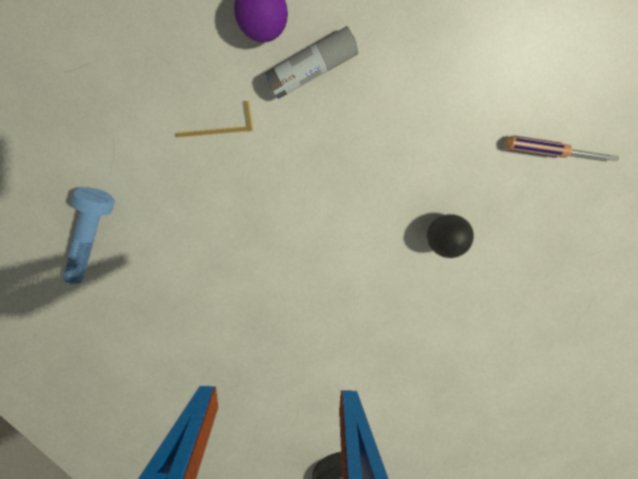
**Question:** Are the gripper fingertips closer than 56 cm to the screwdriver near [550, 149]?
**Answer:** Yes

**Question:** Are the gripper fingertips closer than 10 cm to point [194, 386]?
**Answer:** No

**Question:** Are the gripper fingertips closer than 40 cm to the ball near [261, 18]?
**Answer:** Yes

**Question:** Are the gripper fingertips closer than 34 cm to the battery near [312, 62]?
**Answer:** Yes

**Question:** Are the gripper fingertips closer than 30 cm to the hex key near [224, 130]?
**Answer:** Yes

